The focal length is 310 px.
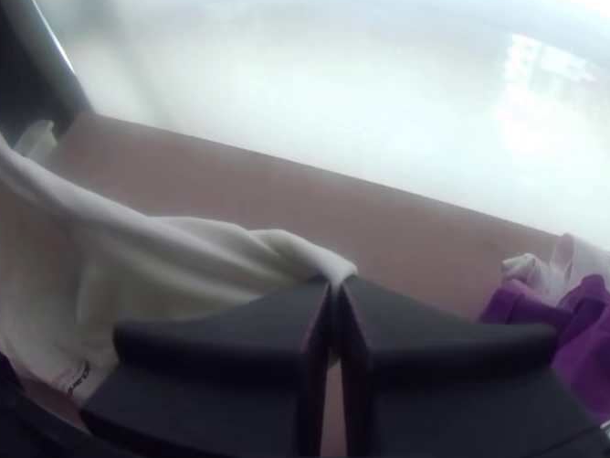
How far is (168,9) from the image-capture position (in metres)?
0.433

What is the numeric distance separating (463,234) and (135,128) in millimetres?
553

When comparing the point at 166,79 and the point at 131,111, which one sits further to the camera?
the point at 131,111

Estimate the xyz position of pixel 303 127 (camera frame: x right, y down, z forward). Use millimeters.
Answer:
(-4, -174, 523)

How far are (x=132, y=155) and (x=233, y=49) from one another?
247 millimetres

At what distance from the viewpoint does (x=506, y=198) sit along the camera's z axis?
424mm

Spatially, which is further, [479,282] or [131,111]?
[131,111]

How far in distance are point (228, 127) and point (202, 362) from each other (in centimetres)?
64.3

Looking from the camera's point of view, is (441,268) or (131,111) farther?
(131,111)

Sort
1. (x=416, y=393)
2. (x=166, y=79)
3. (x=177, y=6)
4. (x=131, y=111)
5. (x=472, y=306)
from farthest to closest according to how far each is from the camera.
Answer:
(x=131, y=111) → (x=166, y=79) → (x=177, y=6) → (x=472, y=306) → (x=416, y=393)

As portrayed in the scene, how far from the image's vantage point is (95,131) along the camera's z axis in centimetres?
53.1

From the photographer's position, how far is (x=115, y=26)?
0.507m

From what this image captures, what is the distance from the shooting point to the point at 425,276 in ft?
0.972

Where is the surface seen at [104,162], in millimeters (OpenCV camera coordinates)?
(-365, -108, 473)

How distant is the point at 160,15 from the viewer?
449 mm

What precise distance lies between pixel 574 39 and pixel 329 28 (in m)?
0.330

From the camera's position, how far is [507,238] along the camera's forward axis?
29.4 centimetres

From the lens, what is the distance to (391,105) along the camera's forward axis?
420mm

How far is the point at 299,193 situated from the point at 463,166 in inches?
10.22

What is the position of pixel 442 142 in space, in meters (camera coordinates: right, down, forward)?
(0.202, -0.126, 0.419)

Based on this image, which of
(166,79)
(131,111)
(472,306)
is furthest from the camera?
(131,111)

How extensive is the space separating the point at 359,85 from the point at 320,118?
93mm

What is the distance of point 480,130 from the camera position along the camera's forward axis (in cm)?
37.5
